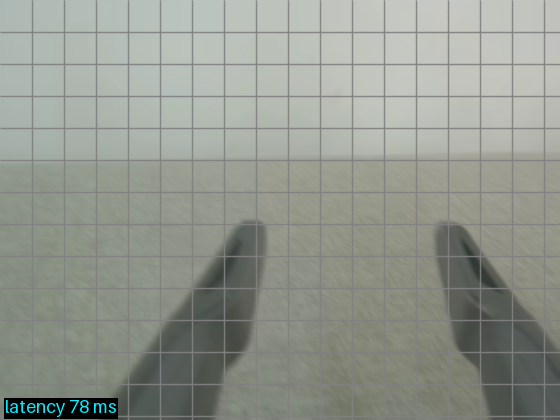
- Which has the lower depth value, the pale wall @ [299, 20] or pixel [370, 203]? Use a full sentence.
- In this photo, of the pale wall @ [299, 20] and pixel [370, 203], the one closer to the camera is pixel [370, 203].
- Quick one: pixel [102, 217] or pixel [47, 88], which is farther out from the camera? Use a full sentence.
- Between pixel [102, 217] and pixel [47, 88], the one that lies farther from the camera is pixel [47, 88].
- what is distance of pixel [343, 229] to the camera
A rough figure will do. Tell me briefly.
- The range from the camera to pixel [343, 229] is 24 centimetres.
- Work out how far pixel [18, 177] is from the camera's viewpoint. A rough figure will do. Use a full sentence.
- From where the picture was taken, pixel [18, 177] is about 29 centimetres away.
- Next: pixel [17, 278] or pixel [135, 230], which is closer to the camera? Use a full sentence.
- Of pixel [135, 230] and pixel [17, 278], the one nearer the lens is pixel [17, 278].
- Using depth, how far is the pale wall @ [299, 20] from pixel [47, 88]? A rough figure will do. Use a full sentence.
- Going straight from the pale wall @ [299, 20] to pixel [47, 88] covers 26 centimetres.
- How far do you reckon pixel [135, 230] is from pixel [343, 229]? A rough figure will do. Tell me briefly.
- Pixel [135, 230] and pixel [343, 229] sit about 11 centimetres from each other.
